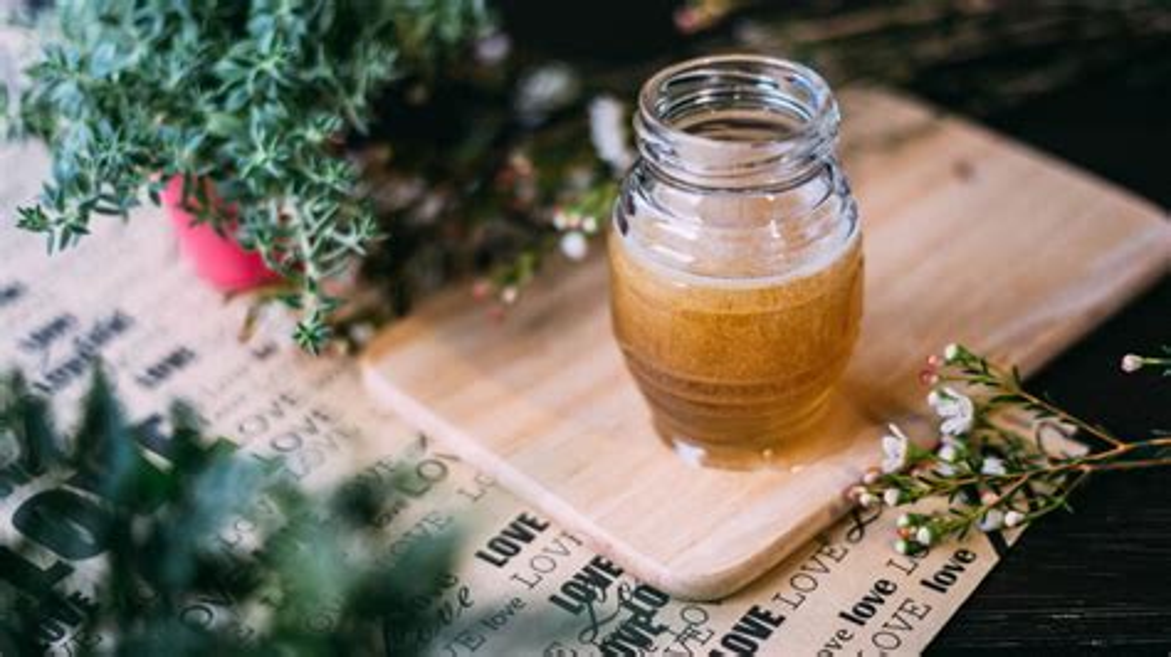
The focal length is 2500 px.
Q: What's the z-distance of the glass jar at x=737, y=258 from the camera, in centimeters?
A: ~61.7 cm
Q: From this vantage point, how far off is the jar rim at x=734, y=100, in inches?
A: ~25.7 in
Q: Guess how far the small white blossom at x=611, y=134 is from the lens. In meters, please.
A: ~0.711 m
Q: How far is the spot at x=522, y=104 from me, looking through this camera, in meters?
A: ~0.781 m
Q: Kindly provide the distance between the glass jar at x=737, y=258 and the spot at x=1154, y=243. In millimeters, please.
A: ~164 mm
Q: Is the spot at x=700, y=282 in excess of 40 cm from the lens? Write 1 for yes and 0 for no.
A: 1
